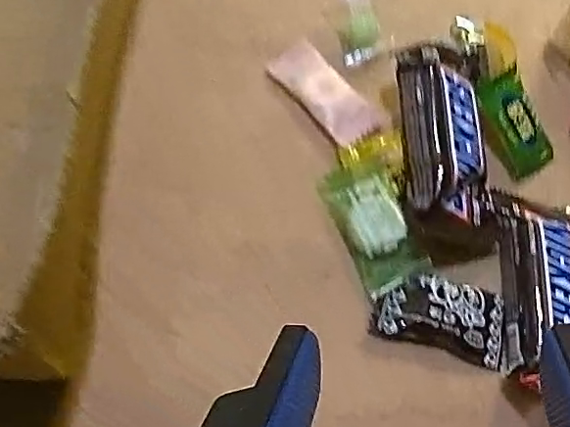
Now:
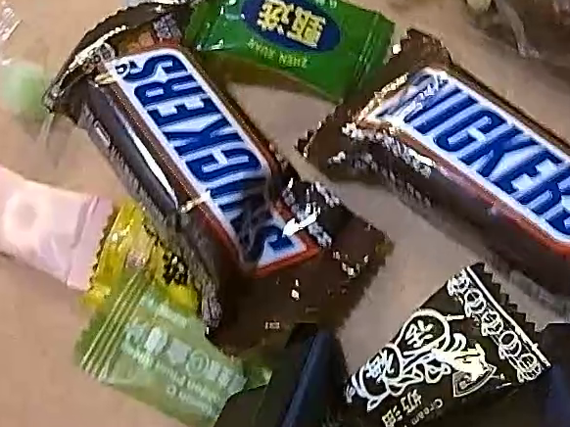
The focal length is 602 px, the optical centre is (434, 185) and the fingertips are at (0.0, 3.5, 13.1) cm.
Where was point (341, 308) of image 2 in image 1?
[458, 256]
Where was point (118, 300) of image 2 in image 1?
[359, 166]
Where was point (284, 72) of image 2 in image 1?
[503, 140]
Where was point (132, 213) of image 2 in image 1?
[399, 137]
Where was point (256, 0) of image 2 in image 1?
[512, 98]
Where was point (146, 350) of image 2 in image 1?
[359, 199]
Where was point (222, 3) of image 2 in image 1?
[498, 87]
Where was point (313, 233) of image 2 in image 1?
[474, 214]
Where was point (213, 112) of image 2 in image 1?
[473, 128]
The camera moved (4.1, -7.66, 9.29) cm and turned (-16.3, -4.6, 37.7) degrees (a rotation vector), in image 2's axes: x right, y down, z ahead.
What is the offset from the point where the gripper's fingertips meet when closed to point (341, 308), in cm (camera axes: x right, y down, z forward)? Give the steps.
Same point in image 1: (458, 256)
Lens distortion: small
Without the rotation = (458, 256) rotated by (16.3, 4.6, -37.7) degrees = (488, 50)
Disparity in y = 50 - 308 = -258 px
Pixels from centre = 50 - 185 = -135 px
Depth = (focal length × move down - pixels from centre × move ahead) / disparity = (602 × (-7.66) - (-135) × 9.29) / (-258) = (-4611.32 - (-1254.15)) / (-258) = -3357.17 / (-258) = 13.0 cm
Right of the camera = (x - centre x) × depth / focal length = (341 - 434) × 13.0 / 602 = -2.0 cm
Down from the camera = (y - centre y) × depth / focal length = (308 - 185) × 13.0 / 602 = 2.7 cm
From the fingertips = (right, down, depth) - fingertips = (-2.0, 2.7, 13.0) - (0.0, 3.5, 13.1) = (-2.0, -0.8, -0.1) cm
Between the fingers? maybe
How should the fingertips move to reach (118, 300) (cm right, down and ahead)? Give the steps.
Same point in image 1: (359, 166)
Lens distortion: large, but it mostly cancels out here
Without the rotation = (359, 166) rotated by (16.3, 4.6, -37.7) degrees = (351, 39)
Disparity in y = 39 - 300 = -261 px
Pixels from centre = 39 - 185 = -146 px
Depth = (focal length × move down - pixels from centre × move ahead) / disparity = (602 × (-7.66) - (-146) × 9.29) / (-261) = (-4611.32 - (-1356.34)) / (-261) = -3254.98 / (-261) = 12.5 cm
Right of the camera ≈ -7.4 cm
Down from the camera ≈ 2.7 cm
From the fingertips = (right, down, depth) - fingertips = (-7.4, 2.7, 12.5) - (0.0, 3.5, 13.1) = (-7.4, -0.8, -0.6) cm
Between the fingers? no
